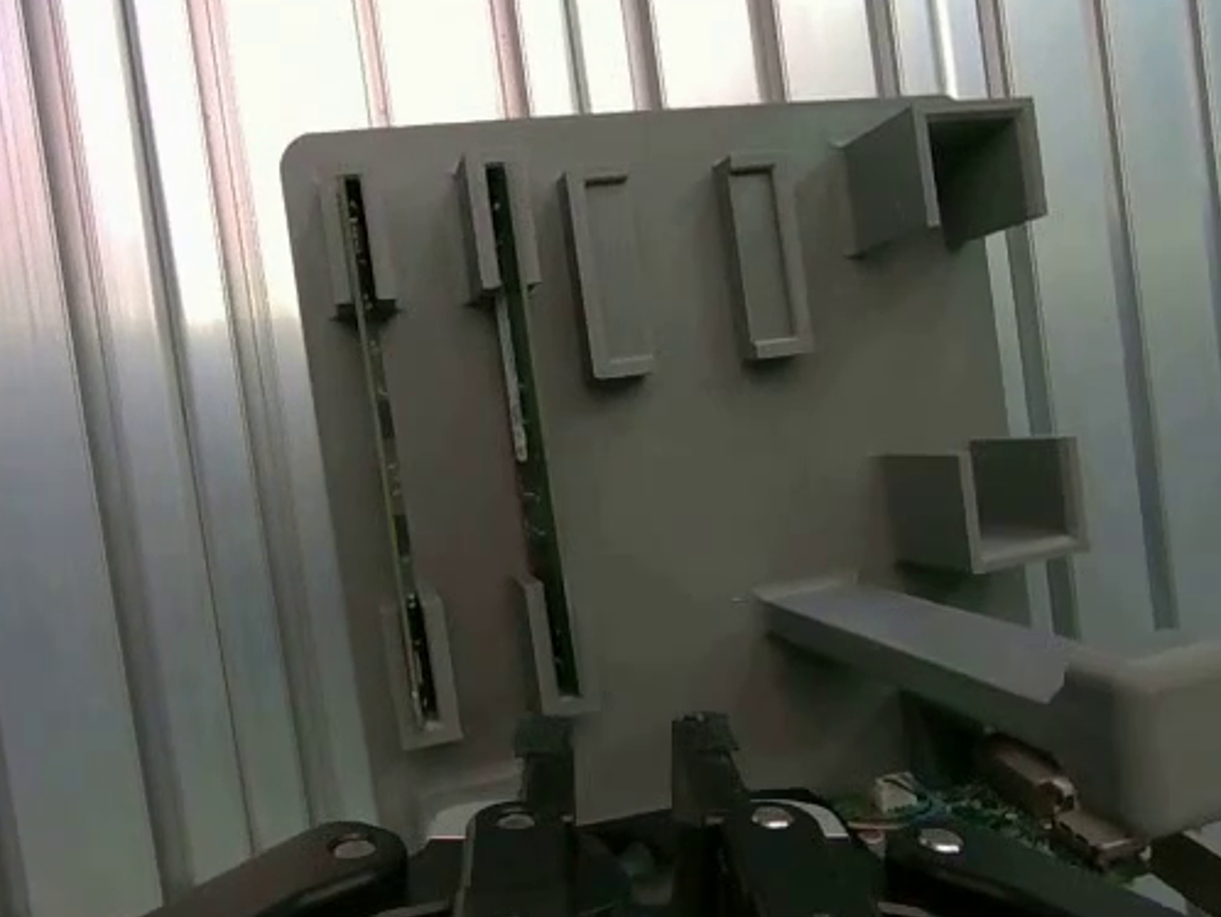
Prompt: At what distance from the camera does the grey holder at x=999, y=503 appear? Answer in a sentence.
Response: It's about 28.8 cm away.

Prompt: the grey holder at x=999, y=503 how wide
Tell me briefly.
Response: 5.2 cm or so.

